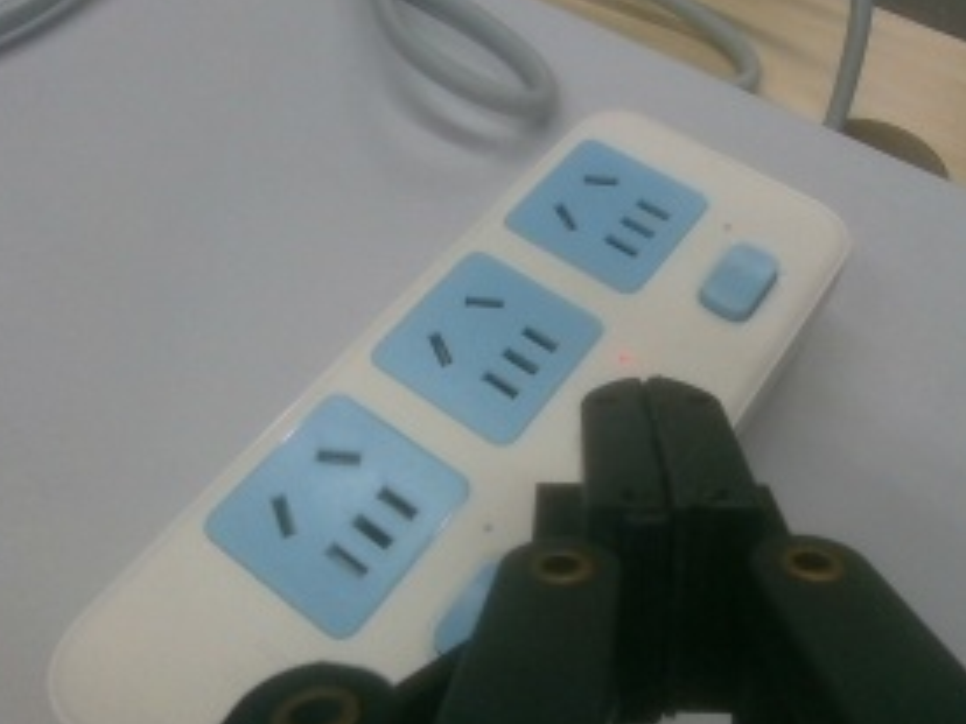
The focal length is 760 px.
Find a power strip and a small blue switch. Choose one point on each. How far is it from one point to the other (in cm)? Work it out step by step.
Power strip: at (645, 264), depth ≈ 16.0 cm
Small blue switch: at (743, 274), depth ≈ 15.8 cm
Difference across the image ≈ 2.0 cm
Depth difference = 16.0 - 15.8 = 0.2 cm
Straight-line distance = √(difference across the image² + depth difference²) = √(2.0² + 0.2²) = 2.0 cm
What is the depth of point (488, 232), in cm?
16.3
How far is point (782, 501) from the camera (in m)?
0.17
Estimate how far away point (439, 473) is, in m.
0.14
